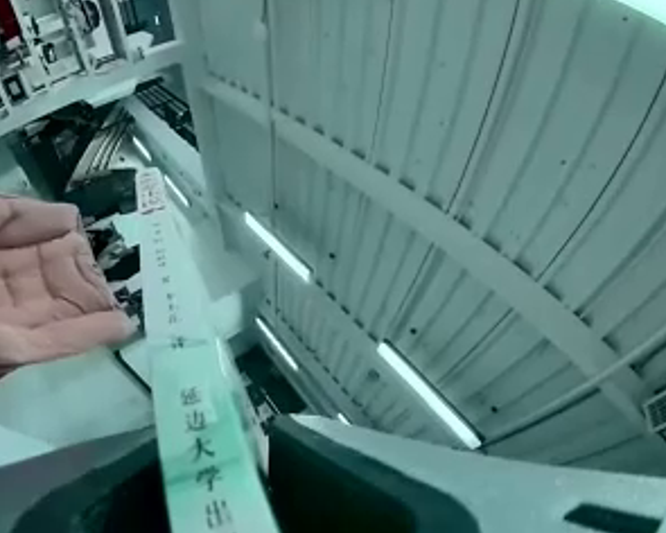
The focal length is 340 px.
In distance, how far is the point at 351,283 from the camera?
3825 mm

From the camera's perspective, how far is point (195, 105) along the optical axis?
3903 mm

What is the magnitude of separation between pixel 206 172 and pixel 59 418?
12.972ft

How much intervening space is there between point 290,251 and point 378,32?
7.514ft

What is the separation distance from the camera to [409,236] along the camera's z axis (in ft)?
9.166

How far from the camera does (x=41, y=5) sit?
192.8 cm

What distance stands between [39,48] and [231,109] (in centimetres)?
227.4

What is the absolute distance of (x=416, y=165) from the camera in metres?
2.390

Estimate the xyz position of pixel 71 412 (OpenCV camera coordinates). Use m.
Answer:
(-3.012, 1.846, 3.110)

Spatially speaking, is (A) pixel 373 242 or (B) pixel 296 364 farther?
(B) pixel 296 364

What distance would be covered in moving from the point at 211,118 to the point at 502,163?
377.9 centimetres

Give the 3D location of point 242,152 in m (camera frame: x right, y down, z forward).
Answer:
(-1.125, -1.494, 4.156)

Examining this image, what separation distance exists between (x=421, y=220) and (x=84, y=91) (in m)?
3.487

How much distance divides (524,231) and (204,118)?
3.994 metres

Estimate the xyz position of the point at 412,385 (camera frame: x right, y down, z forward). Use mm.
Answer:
(713, 1028, 2997)

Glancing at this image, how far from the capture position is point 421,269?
2.902 meters

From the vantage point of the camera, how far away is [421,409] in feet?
12.847

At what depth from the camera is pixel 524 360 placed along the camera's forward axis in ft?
8.133

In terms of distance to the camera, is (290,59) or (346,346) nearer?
(290,59)

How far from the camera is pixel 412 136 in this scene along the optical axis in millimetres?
2279

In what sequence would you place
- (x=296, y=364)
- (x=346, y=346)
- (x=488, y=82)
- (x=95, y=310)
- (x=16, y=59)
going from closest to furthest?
(x=95, y=310), (x=488, y=82), (x=16, y=59), (x=346, y=346), (x=296, y=364)

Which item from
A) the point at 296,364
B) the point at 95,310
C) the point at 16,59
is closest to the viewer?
the point at 95,310

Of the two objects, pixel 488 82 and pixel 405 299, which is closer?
pixel 488 82
